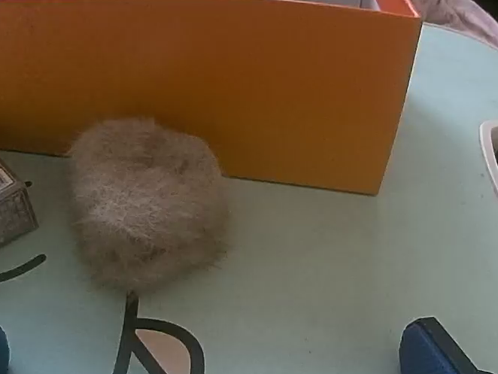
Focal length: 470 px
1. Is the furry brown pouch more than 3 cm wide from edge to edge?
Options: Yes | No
Yes
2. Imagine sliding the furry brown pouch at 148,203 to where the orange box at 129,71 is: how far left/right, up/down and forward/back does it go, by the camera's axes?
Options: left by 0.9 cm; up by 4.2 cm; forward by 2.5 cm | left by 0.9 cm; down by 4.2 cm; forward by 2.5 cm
left by 0.9 cm; up by 4.2 cm; forward by 2.5 cm
